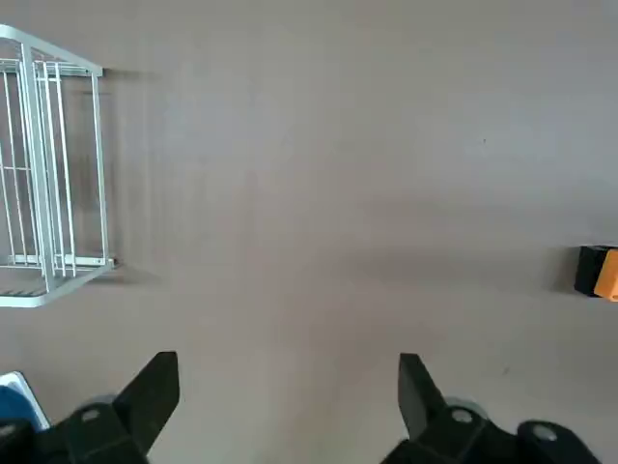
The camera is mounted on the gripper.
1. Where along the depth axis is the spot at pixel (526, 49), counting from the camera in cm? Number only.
55.4
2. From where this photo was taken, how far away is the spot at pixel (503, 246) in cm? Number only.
61.0
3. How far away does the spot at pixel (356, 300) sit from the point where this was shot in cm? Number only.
63.0
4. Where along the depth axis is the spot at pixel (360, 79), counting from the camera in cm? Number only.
56.5
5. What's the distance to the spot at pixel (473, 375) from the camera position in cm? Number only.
65.4
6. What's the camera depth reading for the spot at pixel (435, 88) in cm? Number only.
56.6
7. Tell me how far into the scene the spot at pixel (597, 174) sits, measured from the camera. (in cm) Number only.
58.7
